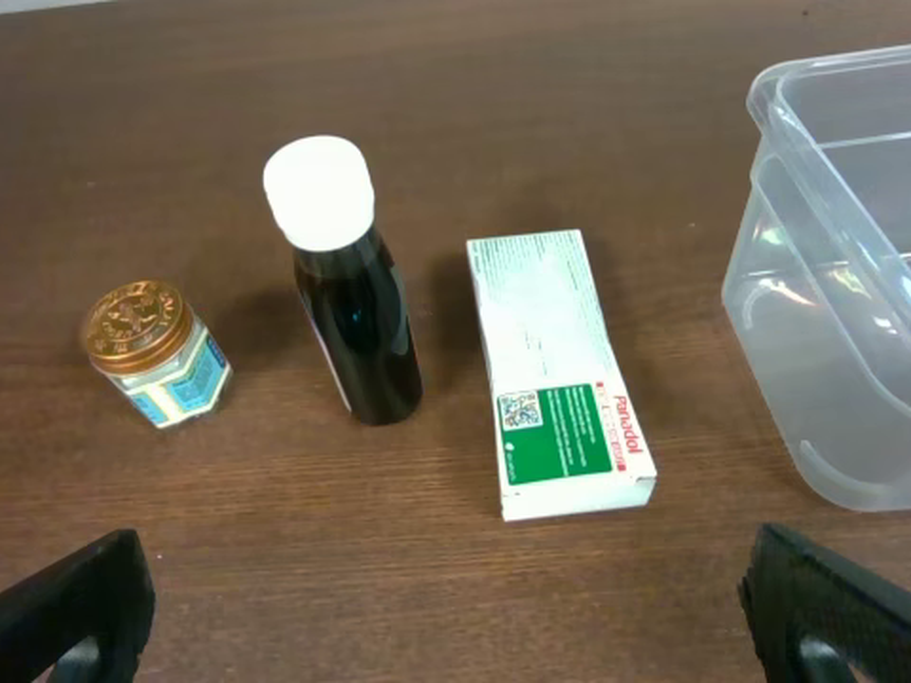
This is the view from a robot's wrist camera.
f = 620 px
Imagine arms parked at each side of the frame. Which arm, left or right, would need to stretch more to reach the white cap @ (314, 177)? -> right
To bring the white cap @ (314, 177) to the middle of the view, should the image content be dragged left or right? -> right
